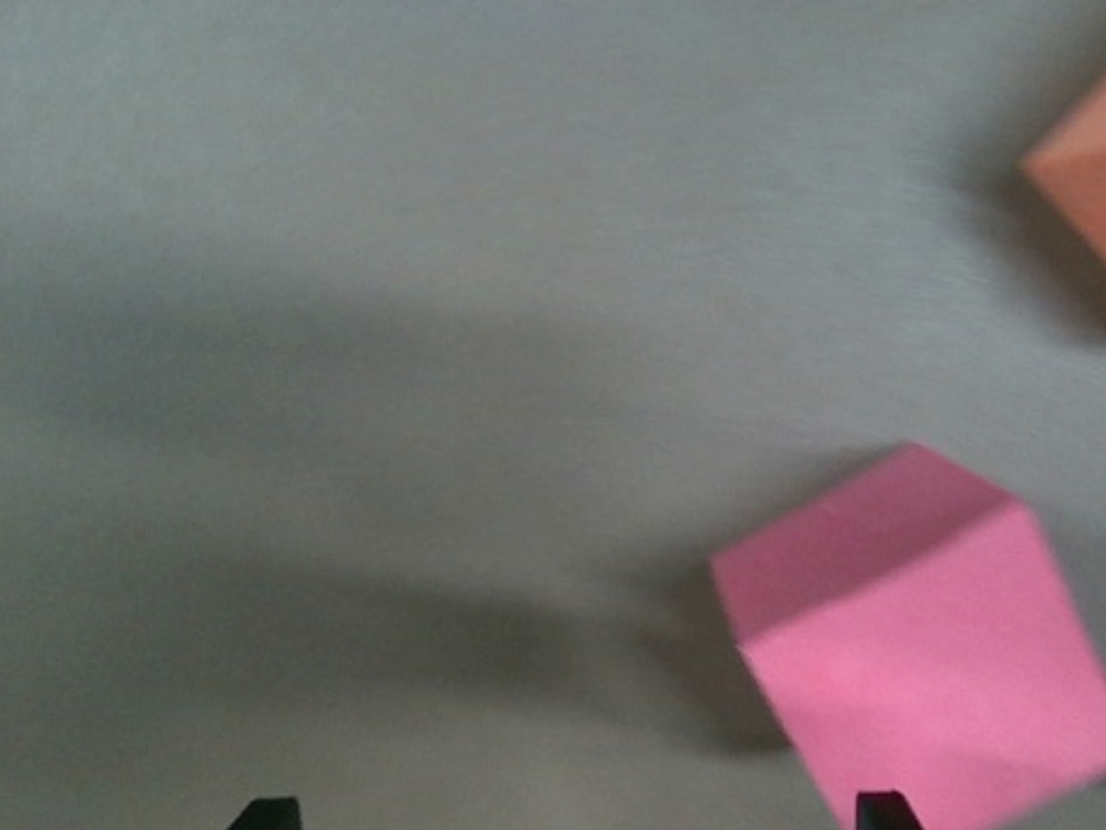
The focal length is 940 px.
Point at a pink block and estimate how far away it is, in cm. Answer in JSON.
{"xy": [910, 637], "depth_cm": 17.4}
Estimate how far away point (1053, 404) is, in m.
0.230
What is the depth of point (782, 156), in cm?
21.8
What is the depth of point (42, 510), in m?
0.231
